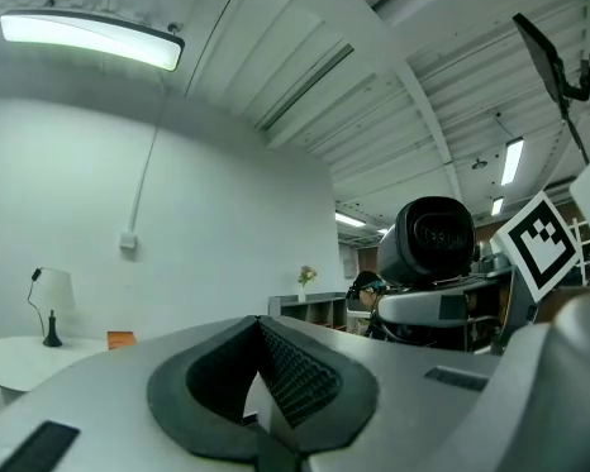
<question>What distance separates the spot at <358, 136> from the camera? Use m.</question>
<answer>1.945 m</answer>
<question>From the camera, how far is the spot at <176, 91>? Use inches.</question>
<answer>43.7 in</answer>
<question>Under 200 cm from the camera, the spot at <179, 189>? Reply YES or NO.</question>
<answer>YES</answer>
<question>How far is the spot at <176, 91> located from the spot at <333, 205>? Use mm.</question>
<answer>1995 mm</answer>
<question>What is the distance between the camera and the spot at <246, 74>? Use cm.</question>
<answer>110.5 cm</answer>
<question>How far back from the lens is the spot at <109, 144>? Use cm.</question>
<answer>78.2 cm</answer>
